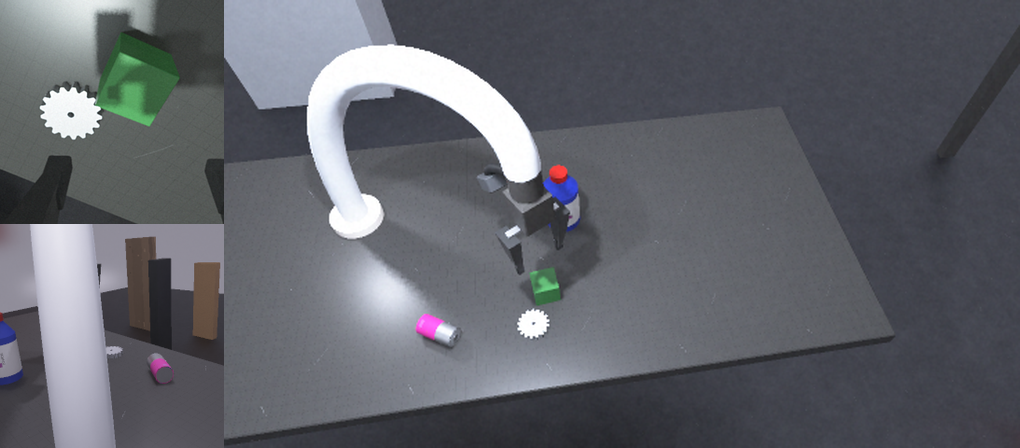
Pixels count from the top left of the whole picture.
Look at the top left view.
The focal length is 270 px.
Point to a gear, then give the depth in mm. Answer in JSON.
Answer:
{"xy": [64, 108], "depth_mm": 224}

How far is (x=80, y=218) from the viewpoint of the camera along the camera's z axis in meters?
1.612

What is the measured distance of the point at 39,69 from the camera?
21.7 centimetres

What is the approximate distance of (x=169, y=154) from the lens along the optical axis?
25.8cm

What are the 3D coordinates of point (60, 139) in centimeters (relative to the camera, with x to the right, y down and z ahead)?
(-4.8, 2.6, 25.5)

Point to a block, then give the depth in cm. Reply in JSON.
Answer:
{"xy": [136, 80], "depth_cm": 17.2}

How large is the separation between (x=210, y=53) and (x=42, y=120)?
0.152 meters

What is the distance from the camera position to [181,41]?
0.655ft

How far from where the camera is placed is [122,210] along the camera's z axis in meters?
0.306

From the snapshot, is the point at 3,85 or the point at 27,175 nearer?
the point at 3,85

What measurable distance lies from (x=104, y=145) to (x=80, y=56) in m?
0.089

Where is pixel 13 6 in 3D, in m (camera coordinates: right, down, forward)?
(-0.069, -0.074, 0.192)

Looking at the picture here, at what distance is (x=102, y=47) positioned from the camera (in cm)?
20.5

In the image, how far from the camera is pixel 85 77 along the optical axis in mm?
219

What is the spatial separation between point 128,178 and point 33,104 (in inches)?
4.77

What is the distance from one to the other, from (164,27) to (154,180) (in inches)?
6.10

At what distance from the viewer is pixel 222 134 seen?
24.3 centimetres
